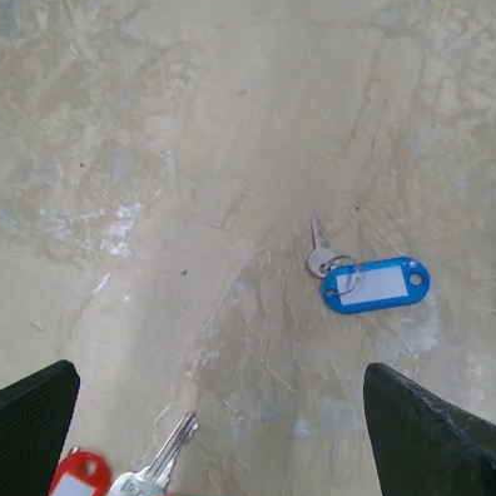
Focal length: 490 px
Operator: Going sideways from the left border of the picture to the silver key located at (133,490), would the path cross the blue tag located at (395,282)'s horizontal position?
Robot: no
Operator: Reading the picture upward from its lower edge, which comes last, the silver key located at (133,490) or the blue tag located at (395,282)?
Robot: the blue tag
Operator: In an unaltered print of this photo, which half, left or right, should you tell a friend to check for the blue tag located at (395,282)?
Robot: right
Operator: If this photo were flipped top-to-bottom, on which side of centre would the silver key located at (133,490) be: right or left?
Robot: left
